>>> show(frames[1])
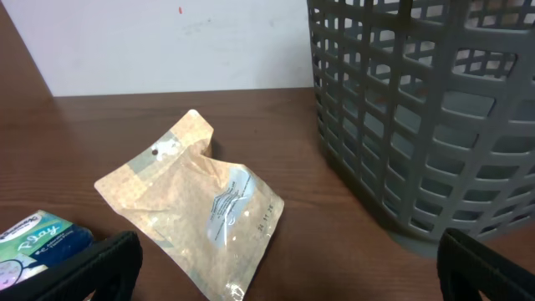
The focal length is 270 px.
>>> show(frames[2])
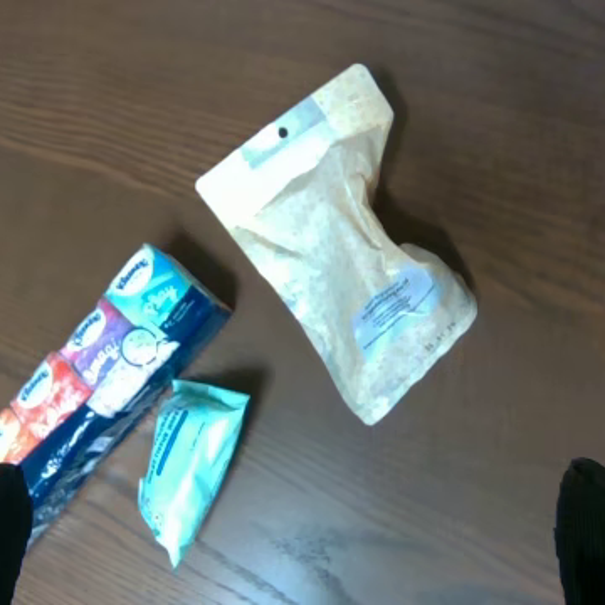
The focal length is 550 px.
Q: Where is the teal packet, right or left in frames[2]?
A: left
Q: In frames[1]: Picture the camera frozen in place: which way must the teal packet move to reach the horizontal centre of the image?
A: right
